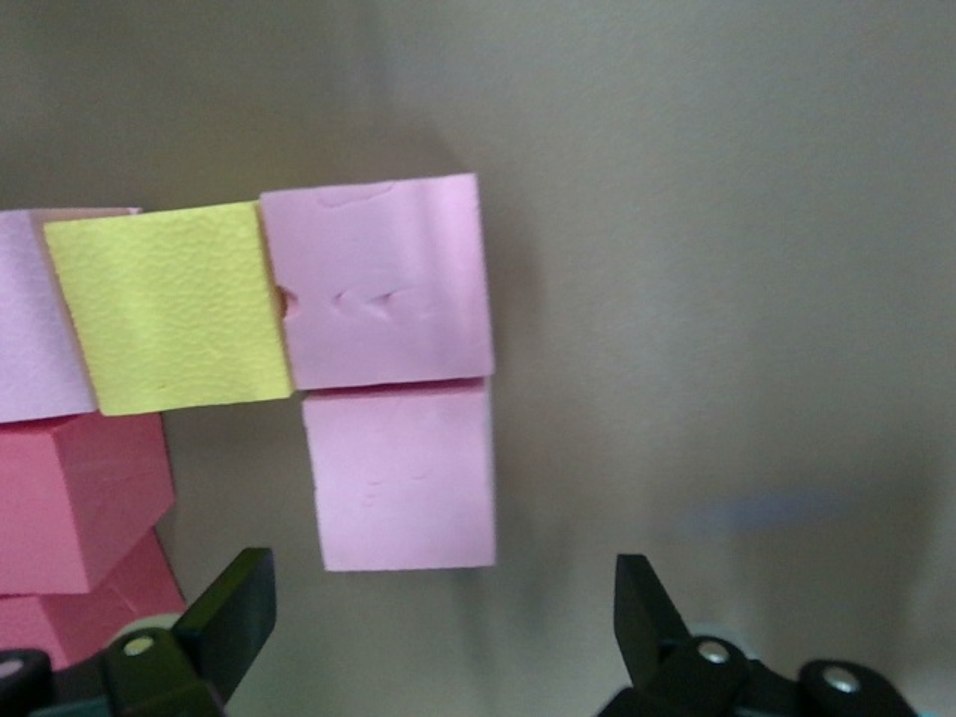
Position of the pink cubes w.r.t. the fingertips, camera axes x right, y down, z forward, in metres. -0.015, -0.026, 0.021
